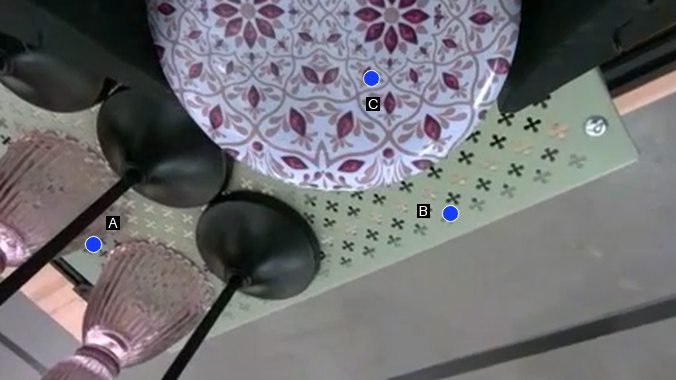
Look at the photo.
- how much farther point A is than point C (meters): 0.243
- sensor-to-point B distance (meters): 0.241
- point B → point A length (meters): 0.220
